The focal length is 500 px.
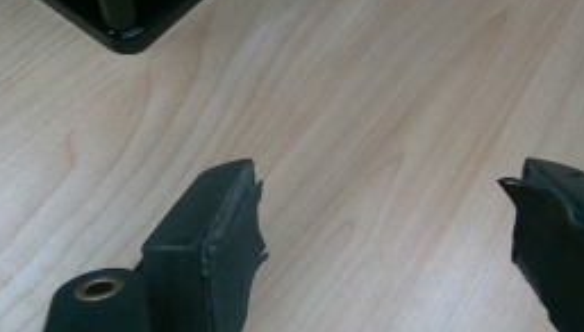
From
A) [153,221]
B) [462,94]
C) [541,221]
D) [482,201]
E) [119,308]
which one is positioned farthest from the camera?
[462,94]

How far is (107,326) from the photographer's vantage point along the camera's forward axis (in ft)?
0.218

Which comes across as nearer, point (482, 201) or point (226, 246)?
point (226, 246)

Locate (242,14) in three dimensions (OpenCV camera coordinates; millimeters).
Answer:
(-27, -85, 291)

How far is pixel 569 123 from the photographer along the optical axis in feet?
0.976

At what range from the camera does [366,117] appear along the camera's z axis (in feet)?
0.903

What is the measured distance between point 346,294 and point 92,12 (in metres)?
0.188

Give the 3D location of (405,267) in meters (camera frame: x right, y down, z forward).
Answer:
(0.057, 0.051, 0.241)

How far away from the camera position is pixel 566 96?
1.007ft

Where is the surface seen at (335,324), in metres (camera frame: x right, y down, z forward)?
(0.020, 0.074, 0.224)

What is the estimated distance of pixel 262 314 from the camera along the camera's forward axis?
0.727ft

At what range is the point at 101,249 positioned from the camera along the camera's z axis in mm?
225

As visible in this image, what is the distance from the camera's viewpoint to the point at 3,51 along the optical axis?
0.851 feet

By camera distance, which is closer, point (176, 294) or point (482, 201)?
point (176, 294)

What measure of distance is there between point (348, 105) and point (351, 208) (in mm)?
61

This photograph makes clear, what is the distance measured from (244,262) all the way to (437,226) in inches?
7.16

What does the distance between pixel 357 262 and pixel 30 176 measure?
6.06 inches

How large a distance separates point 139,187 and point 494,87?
0.214 metres

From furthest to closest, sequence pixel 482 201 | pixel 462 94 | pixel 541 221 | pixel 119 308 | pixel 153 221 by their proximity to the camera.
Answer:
pixel 462 94, pixel 482 201, pixel 153 221, pixel 541 221, pixel 119 308

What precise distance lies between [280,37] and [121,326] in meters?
0.242

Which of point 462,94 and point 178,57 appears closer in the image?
point 178,57

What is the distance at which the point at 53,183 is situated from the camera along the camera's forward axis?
235 millimetres

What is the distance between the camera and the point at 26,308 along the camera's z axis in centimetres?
21.1
